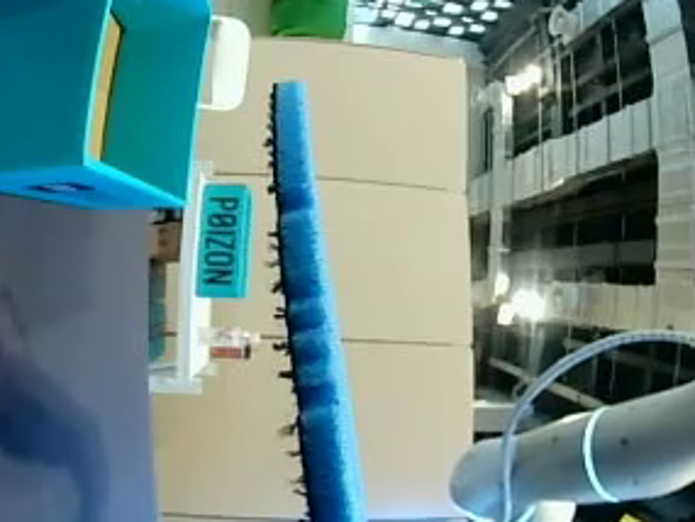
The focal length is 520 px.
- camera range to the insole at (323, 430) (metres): 0.07
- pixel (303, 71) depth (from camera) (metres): 2.59
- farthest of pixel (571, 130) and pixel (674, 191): pixel (571, 130)
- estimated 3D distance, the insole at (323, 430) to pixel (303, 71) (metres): 2.73
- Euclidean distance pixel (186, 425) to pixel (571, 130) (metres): 6.48
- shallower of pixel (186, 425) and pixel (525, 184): pixel (186, 425)
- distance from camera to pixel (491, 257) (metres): 7.69
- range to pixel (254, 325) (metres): 2.23
